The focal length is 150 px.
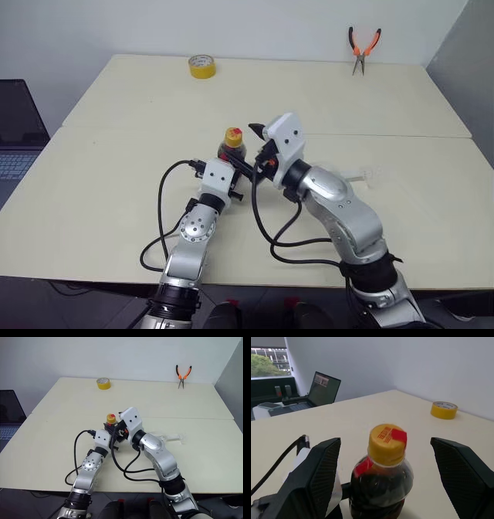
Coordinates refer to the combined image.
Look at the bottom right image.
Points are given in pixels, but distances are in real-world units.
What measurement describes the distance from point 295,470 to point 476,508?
0.259ft

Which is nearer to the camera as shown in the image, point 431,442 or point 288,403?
point 431,442

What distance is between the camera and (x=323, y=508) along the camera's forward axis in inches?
2.82

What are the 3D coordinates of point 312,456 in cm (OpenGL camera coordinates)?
(-2.8, -1.3, -7.1)

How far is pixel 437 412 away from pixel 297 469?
1.769 feet

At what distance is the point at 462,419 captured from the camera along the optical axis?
1.731ft

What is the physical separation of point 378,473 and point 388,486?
0.01 metres

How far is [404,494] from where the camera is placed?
0.13 m

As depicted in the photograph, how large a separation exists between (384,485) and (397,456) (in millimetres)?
31

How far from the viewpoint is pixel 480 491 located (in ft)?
0.20

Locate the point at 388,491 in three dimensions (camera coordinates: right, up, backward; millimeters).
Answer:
(14, -52, -123)

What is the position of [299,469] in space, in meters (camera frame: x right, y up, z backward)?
(-0.031, -0.017, -0.064)

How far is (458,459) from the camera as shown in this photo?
7.3 cm

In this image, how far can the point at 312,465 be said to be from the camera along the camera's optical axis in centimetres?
6.5

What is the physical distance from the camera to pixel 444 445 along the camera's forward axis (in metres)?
0.09

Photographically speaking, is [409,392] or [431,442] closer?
[431,442]

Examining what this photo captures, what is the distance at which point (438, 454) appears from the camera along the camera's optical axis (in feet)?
0.31

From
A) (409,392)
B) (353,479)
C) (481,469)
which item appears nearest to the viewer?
(481,469)

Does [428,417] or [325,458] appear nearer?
[325,458]

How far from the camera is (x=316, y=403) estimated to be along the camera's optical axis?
0.91 m

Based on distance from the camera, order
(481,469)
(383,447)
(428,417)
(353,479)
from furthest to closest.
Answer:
(428,417) → (353,479) → (383,447) → (481,469)

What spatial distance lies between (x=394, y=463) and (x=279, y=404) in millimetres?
1021

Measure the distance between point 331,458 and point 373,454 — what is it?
3.5cm
